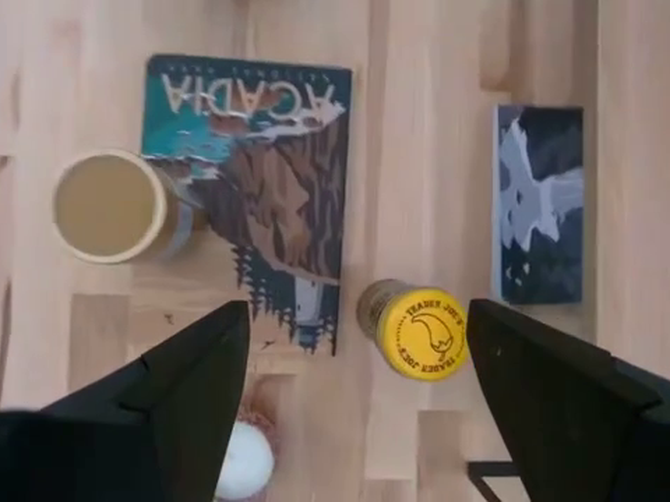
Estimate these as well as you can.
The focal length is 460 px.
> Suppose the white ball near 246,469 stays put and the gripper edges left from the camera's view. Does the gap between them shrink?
yes
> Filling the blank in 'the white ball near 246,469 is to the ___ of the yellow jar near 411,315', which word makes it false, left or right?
right
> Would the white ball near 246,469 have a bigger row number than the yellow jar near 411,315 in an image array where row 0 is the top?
yes
